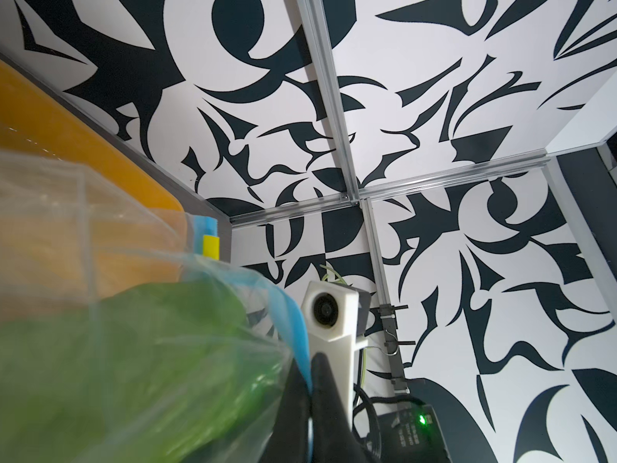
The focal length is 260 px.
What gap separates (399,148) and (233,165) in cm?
41.1

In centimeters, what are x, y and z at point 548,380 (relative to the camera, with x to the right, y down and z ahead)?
(51.8, 30.1, 57.3)

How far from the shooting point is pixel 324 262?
78.5 cm

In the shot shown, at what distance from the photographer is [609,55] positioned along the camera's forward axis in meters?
0.447

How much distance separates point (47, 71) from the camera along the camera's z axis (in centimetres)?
36.5

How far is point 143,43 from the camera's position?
0.355 m

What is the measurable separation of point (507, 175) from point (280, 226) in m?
0.675

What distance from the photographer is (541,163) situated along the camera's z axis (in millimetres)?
698

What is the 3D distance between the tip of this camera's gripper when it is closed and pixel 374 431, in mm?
140

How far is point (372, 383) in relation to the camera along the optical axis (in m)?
0.656

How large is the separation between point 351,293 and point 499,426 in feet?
2.180

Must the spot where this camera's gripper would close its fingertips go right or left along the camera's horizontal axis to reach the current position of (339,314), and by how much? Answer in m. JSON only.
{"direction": "right", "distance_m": 0.020}

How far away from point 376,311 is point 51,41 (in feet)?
2.561

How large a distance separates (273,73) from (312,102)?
0.297 feet

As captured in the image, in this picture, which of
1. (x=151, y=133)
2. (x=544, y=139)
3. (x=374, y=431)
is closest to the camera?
(x=374, y=431)

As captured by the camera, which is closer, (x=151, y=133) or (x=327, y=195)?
(x=151, y=133)

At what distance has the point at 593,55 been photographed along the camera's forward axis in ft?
1.455

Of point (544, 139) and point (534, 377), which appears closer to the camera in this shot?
point (534, 377)

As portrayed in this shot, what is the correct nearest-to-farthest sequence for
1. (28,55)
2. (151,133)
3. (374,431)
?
(374,431)
(28,55)
(151,133)

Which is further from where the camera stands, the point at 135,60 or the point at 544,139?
the point at 544,139

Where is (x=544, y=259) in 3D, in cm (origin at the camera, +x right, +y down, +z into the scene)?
(57.7, 6.4, 64.1)

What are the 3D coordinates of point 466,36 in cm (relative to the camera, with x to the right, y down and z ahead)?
(24.3, -28.3, 39.2)

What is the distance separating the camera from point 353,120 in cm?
53.2

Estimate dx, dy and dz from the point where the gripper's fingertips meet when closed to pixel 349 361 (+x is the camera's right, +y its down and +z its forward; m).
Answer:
(0.026, 0.028, 0.065)

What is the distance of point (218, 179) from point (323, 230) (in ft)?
1.128

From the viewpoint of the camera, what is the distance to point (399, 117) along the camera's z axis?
1.755ft

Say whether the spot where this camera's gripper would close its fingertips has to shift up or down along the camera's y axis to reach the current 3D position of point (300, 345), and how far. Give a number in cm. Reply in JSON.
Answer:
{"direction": "up", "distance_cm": 1.7}
